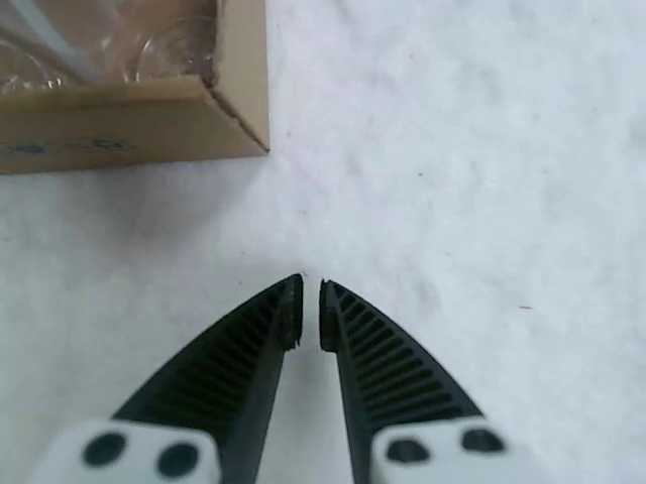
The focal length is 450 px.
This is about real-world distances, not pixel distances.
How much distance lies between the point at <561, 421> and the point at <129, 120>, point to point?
Around 167 millimetres.
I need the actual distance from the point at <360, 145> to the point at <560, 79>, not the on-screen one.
Around 77 millimetres.
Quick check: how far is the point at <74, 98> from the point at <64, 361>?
Around 113 millimetres.
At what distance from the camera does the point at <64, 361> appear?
Around 173 millimetres.
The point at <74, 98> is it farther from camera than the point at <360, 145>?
No.
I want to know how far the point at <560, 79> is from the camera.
Around 168 millimetres.
